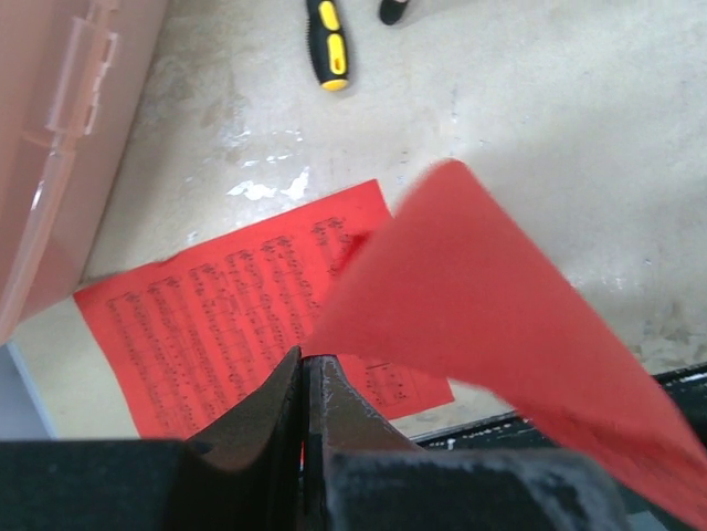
* **point (579, 262) camera depth:** 399 mm.
* **point (579, 262) to point (516, 132) dist:** 120 mm.
* **distant one of point (307, 323), point (33, 233):** Point (307, 323).
* **point (307, 323) → point (75, 379) length:** 245 mm.
* **how much farther point (75, 379) is than point (516, 132):** 74 mm.
* **camera depth of point (705, 82):** 367 mm.
* **point (428, 75) observed depth:** 382 mm.
